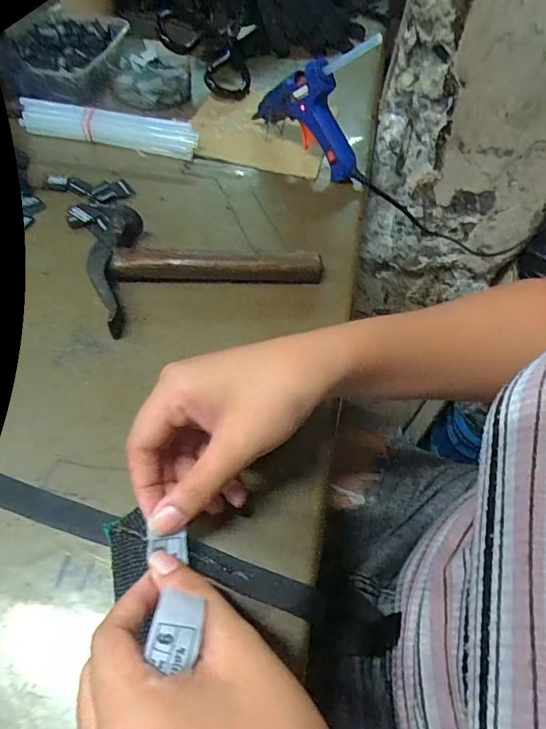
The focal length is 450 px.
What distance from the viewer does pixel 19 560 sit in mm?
244

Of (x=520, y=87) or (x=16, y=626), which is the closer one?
(x=16, y=626)

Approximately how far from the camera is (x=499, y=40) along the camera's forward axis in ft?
1.288

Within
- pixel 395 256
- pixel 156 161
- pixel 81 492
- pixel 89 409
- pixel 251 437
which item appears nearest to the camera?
pixel 251 437

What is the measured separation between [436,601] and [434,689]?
0.132 feet

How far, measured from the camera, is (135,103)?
539mm

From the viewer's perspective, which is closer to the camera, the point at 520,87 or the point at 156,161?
the point at 520,87

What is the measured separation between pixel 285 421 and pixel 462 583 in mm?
132

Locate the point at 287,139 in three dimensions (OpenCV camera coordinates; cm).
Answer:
(1.7, -26.1, 51.6)

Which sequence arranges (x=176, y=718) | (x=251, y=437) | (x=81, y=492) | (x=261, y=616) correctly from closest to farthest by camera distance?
1. (x=176, y=718)
2. (x=251, y=437)
3. (x=261, y=616)
4. (x=81, y=492)

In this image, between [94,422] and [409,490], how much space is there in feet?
0.971

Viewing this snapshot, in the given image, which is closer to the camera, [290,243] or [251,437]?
[251,437]

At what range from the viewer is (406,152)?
536 millimetres

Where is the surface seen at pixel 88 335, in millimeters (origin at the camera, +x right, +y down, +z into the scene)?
(-138, -22, 333)

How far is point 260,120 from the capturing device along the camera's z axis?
0.515 meters

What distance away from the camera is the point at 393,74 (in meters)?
0.498

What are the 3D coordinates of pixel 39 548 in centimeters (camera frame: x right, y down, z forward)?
(-12.9, 10.2, 24.7)

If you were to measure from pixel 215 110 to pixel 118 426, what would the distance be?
1.405 feet

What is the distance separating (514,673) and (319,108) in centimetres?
46.4

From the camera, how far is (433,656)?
0.233 meters

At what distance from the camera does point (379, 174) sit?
585 mm

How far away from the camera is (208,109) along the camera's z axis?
0.538m

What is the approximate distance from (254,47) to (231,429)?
2.123 feet
